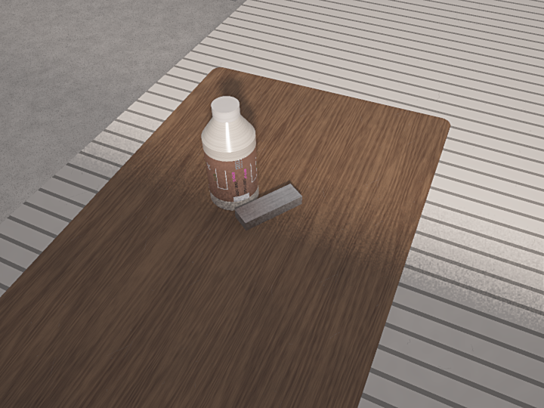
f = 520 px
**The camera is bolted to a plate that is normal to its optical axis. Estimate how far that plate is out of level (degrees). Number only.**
43

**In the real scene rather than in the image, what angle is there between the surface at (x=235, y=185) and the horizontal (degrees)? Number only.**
90

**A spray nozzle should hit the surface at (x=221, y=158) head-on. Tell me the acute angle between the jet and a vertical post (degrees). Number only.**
90

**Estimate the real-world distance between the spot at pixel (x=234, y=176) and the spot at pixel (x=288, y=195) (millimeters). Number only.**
75

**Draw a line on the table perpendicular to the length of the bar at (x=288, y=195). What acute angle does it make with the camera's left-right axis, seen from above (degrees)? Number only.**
59

